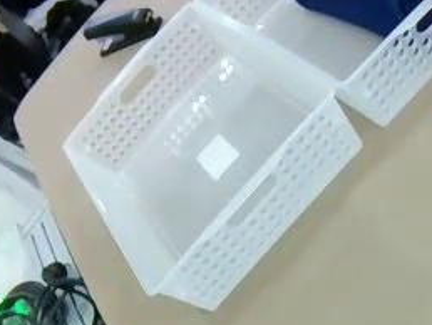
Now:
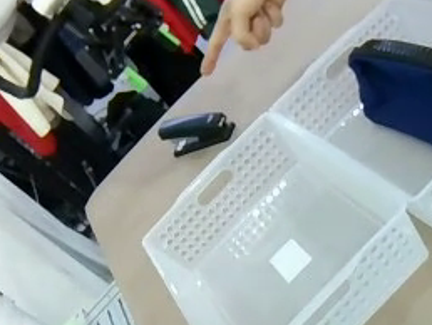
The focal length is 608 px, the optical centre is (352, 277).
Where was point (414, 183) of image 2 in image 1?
[345, 69]
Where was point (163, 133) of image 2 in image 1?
[89, 32]
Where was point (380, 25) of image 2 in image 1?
out of view
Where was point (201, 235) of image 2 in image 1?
[126, 135]
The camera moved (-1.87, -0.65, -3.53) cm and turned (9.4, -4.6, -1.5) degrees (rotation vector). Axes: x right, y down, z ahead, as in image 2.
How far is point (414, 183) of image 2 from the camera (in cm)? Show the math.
In image 1: (345, 69)
Lens distortion: too large to triangulate
Depth: about 60.7 cm
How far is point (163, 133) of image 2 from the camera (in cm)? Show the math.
In image 1: (89, 32)
Lens distortion: too large to triangulate
Depth: about 90.2 cm
